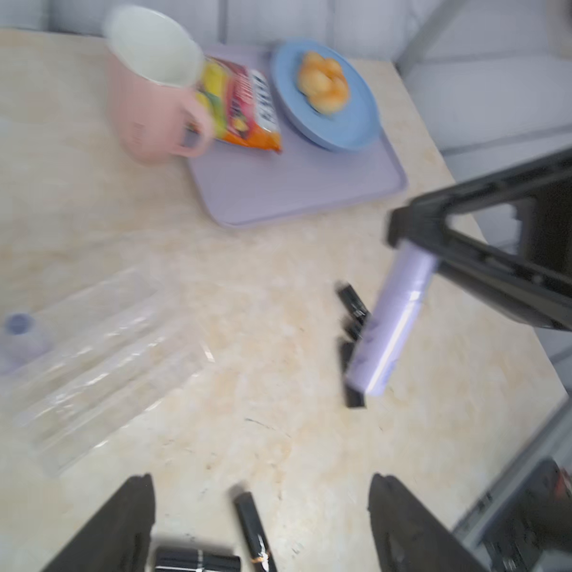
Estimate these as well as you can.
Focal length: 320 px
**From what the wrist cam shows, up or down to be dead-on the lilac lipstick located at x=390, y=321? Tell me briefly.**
Up in the wrist-cam view.

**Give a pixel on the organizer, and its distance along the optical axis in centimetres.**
x=105, y=366, 29 centimeters

